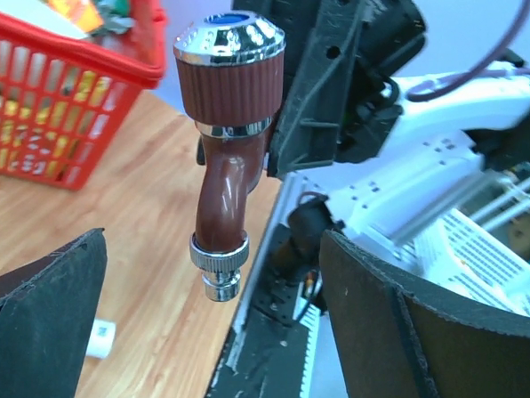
**Toward the white cylinder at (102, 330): does the brown tap go closer to the camera or farther from the camera?**
farther

**Locate the white cylinder first; is the brown tap on its left or right side in the image?**
right

**In the image, is the brown tap up or down from the white cylinder?**
up

